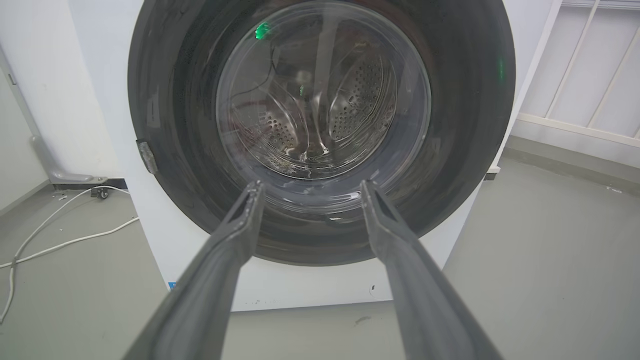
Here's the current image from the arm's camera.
<question>What is the true 3D distance from pixel (87, 35) to pixel (77, 342)?</question>
<answer>67 centimeters</answer>
<question>Compared to pixel (192, 217), how much farther from the lens is pixel (47, 83)?</question>
<answer>43 centimeters</answer>
<question>Tell me the distance from the camera to pixel (402, 194).</question>
<answer>41 centimeters</answer>
<question>Range to pixel (52, 58)?</question>
<answer>78 centimeters</answer>
<question>How far does pixel (77, 342) lie from the point of view of this shot?</question>
<answer>52 centimeters</answer>
